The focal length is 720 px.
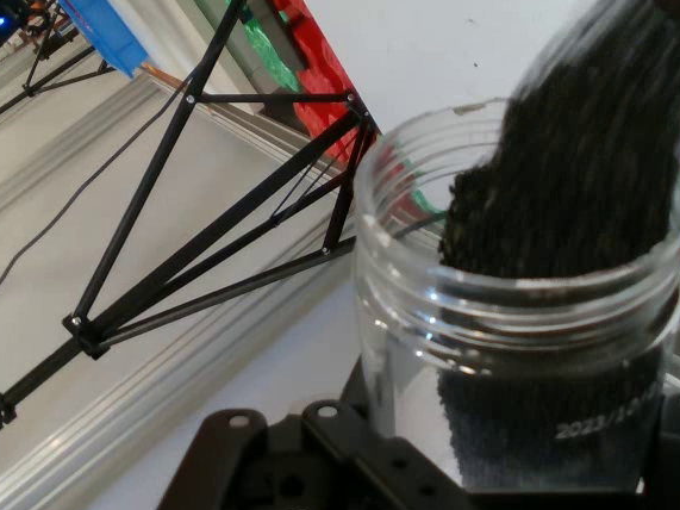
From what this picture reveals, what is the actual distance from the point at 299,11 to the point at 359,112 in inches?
6.34

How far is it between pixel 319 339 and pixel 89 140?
170.7cm

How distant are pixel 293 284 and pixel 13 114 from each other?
2265mm

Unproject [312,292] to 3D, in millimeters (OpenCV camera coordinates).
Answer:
(-42, 57, 1091)

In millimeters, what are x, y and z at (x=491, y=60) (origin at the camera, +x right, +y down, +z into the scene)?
(99, -128, 472)

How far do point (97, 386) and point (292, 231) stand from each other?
394mm

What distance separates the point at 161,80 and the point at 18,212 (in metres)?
0.626

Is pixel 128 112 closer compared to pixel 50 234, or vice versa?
pixel 50 234

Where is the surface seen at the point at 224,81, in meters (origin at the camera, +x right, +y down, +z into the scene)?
(-0.202, -0.304, 1.264)

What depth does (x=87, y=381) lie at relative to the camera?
46.47 inches

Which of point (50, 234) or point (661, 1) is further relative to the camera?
point (50, 234)

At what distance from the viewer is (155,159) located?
832mm

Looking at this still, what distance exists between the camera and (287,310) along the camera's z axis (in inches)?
42.61

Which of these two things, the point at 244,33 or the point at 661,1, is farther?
the point at 244,33

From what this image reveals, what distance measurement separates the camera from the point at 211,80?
1.359 meters

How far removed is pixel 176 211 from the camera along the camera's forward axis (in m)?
1.690

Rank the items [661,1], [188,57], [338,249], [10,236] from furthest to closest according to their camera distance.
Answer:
[10,236]
[188,57]
[338,249]
[661,1]

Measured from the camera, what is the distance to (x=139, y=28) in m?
1.625

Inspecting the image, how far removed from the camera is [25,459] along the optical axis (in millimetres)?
1050

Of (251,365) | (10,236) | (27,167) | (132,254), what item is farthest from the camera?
(27,167)

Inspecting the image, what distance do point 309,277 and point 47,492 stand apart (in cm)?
47.9

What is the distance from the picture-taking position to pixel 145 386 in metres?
1.056

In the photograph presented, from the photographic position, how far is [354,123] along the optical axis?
89.8 cm
